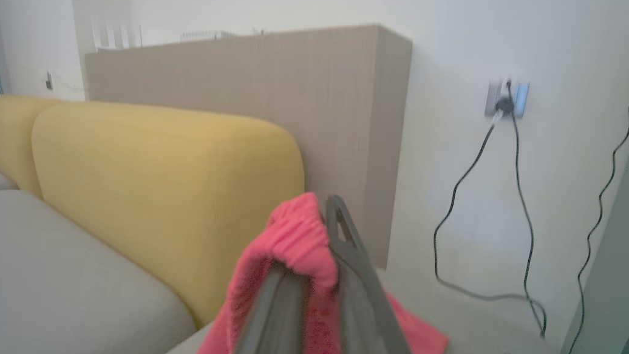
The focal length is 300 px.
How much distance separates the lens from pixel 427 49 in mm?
804

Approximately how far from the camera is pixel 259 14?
3.600ft

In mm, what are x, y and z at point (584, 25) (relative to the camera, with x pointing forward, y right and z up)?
(613, 589, 332)

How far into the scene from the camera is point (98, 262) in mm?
669

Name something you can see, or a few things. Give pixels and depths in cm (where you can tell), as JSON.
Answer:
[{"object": "cloth", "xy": [294, 244]}, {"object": "yellow backrest", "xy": [173, 190], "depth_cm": 61.1}]

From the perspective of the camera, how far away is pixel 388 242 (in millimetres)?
972

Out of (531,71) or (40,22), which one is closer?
(531,71)

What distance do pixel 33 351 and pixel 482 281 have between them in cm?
100.6

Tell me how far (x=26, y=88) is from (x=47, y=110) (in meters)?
1.312

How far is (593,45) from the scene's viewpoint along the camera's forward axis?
61.1 centimetres

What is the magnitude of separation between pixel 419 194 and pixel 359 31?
0.500 meters

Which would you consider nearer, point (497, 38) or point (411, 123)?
point (497, 38)

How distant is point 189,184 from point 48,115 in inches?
35.89

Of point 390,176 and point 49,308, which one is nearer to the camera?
point 49,308

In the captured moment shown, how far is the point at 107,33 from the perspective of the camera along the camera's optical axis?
4.742 feet

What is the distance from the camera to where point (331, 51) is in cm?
69.5

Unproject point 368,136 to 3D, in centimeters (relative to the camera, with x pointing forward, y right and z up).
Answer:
(69.3, 12.7, 9.5)

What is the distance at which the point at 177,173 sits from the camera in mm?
598
